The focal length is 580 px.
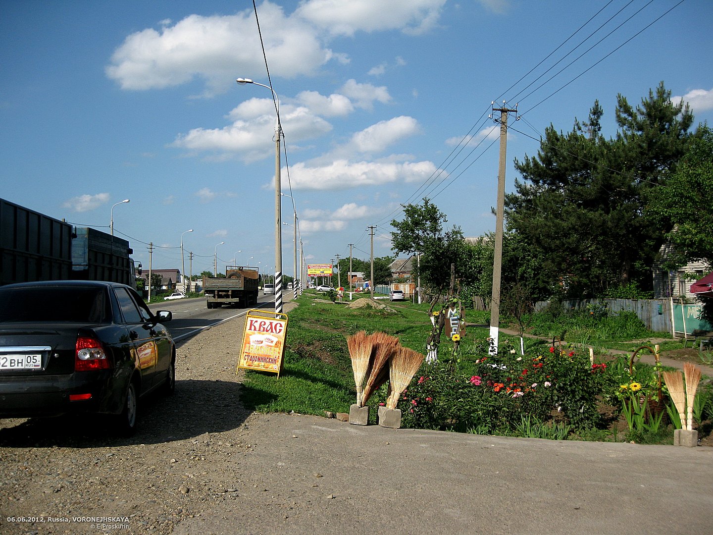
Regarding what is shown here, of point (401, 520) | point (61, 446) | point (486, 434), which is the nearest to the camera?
point (401, 520)

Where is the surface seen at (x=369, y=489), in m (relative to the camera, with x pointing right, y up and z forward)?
(0.11, -1.79, 4.71)

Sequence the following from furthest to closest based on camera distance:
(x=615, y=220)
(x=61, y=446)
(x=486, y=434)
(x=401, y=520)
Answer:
(x=615, y=220) > (x=486, y=434) > (x=61, y=446) > (x=401, y=520)

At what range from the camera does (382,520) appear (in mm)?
4082

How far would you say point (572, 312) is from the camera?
28984mm

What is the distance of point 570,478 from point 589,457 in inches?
39.4

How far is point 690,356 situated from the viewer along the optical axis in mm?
17484

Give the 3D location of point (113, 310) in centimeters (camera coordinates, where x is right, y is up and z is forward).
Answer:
(-266, -47, 639)

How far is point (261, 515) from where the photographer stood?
4.11 meters

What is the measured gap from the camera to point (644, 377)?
436 inches

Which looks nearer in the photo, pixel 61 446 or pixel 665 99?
pixel 61 446

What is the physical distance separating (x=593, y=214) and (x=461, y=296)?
1465 centimetres

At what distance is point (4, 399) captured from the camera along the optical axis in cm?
519

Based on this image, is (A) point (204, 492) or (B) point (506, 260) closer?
(A) point (204, 492)

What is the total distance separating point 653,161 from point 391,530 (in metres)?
28.2

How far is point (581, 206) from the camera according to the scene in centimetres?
2948

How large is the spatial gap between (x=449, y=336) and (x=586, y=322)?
10.3 m

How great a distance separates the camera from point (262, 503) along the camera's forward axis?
4344mm

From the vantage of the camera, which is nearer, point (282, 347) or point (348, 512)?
point (348, 512)

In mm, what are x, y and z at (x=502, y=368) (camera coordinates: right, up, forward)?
(2335, -1621, 9352)

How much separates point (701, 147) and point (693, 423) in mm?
15094

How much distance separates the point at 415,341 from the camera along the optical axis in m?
22.8

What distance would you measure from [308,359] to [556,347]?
6.38 m
